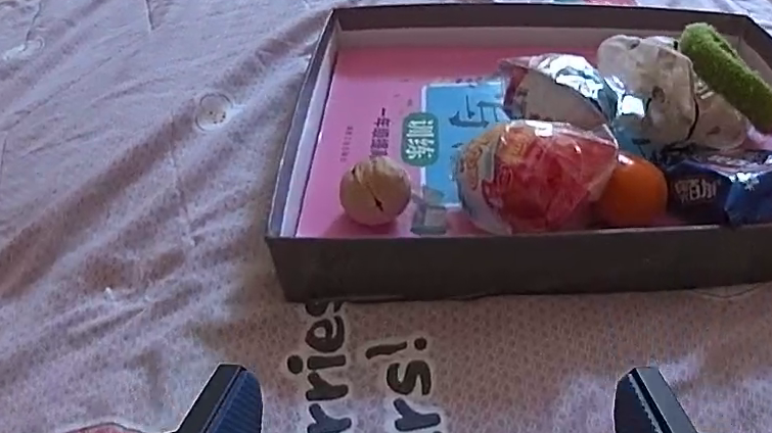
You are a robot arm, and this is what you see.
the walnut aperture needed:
32 mm
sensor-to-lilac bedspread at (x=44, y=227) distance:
281 mm
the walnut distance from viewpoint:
272 mm
